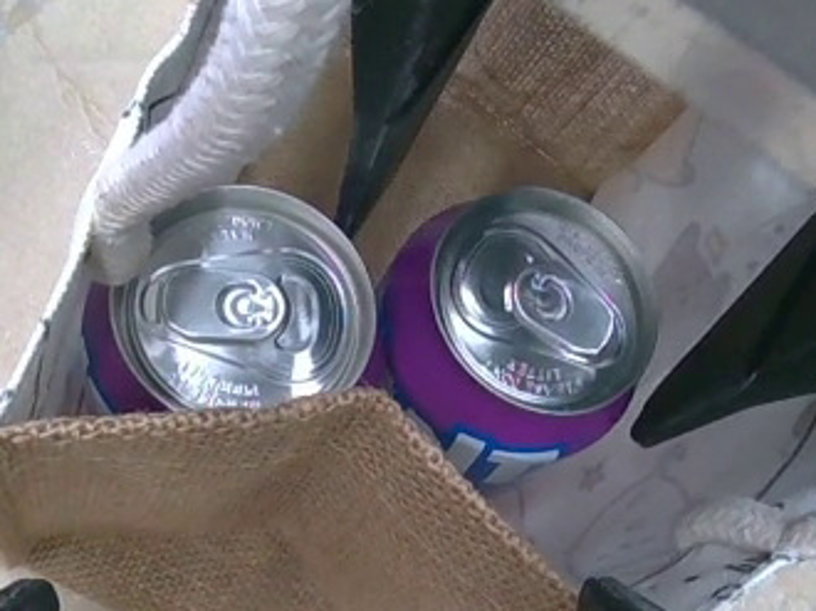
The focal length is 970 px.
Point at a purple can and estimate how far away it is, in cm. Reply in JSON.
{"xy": [518, 315], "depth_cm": 21.1}
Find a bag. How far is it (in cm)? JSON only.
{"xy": [302, 542], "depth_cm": 23.5}
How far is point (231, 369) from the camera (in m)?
0.192
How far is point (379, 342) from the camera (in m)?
0.212
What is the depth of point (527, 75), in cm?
27.8
